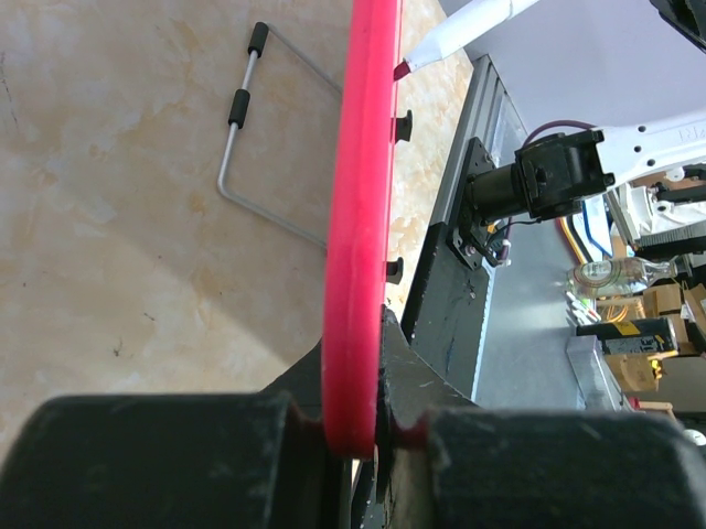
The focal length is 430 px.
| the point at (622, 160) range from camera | 436 mm. |
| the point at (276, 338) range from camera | 287 mm. |
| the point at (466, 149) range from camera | 574 mm. |
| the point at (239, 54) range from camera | 305 mm. |
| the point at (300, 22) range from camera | 363 mm. |
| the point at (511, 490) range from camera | 30 mm. |
